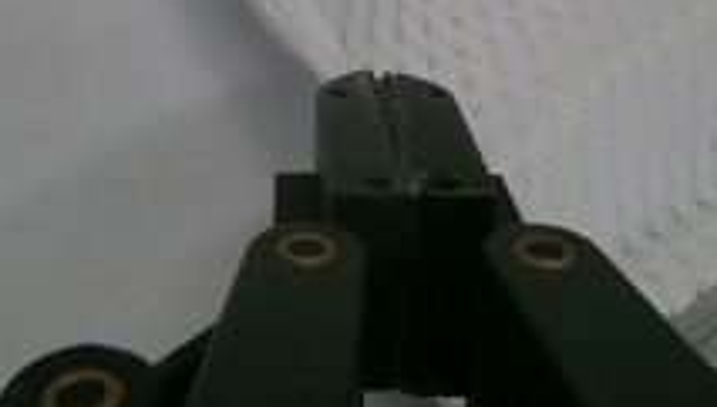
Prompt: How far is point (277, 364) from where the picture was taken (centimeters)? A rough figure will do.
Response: 6 centimeters

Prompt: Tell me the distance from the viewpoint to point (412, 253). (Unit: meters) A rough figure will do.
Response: 0.09 meters

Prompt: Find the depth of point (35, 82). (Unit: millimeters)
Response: 133 millimeters

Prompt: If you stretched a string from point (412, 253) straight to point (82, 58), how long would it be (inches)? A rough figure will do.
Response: 3 inches

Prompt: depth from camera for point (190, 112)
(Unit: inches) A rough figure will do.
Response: 6 inches

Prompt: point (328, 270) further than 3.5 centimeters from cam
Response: Yes

